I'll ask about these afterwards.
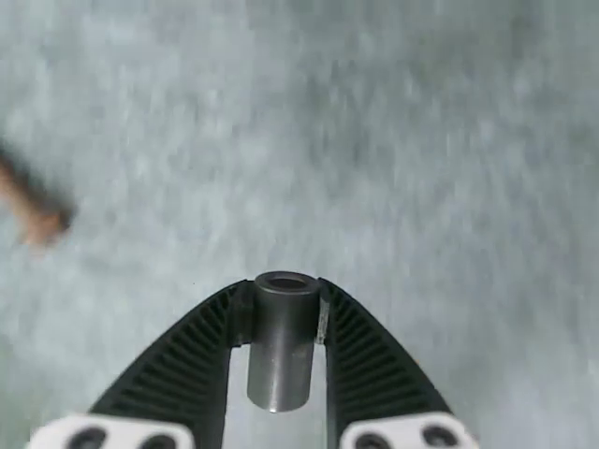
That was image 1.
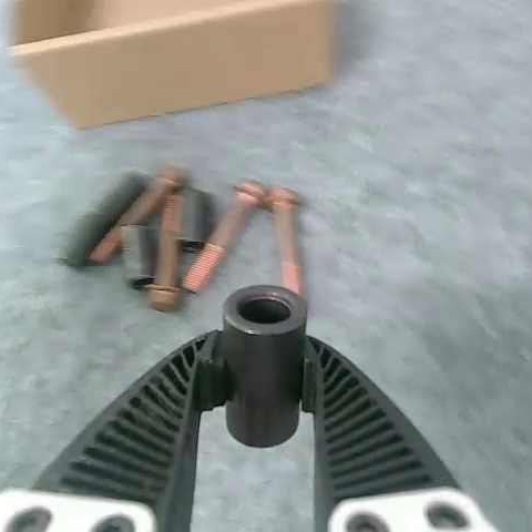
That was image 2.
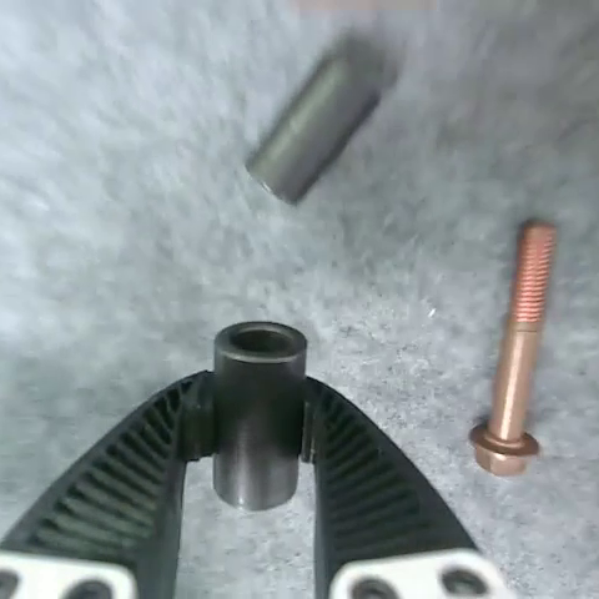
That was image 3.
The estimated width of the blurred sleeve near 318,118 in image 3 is 0.7 in.
